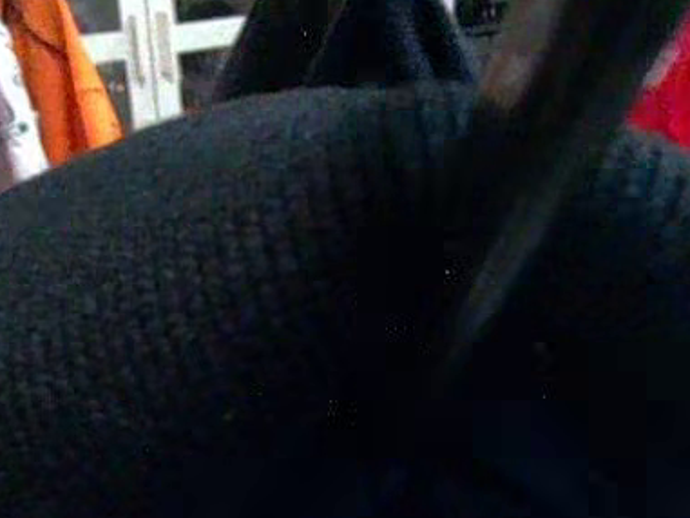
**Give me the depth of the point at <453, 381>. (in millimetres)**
about 64 mm

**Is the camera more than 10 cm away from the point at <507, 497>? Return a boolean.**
false

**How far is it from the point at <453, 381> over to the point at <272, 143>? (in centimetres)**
about 2.6 cm

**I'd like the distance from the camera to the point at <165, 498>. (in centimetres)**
about 5.6 cm

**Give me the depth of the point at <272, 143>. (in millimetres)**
about 58 mm

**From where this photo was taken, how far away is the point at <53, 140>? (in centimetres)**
about 62.6 cm

